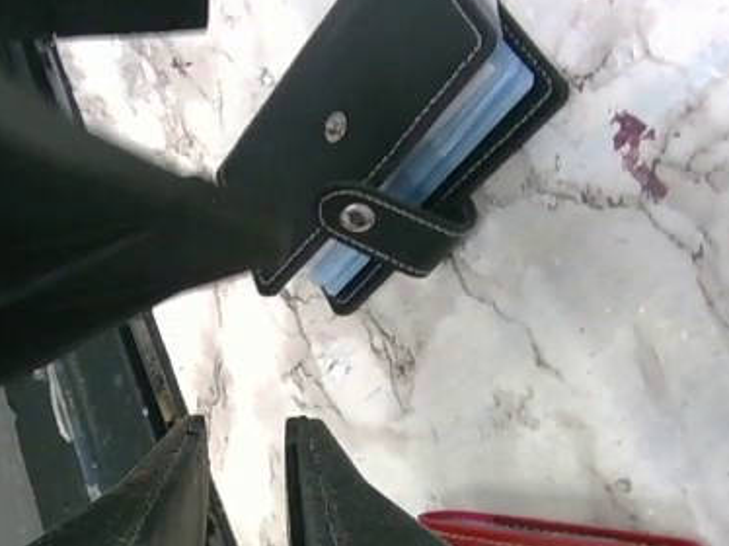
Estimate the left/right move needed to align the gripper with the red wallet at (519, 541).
Roughly 2.8 inches to the right.
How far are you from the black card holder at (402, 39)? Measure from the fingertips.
approx 4.8 inches
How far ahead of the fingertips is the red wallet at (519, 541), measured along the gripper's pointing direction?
Approximately 0.3 inches.
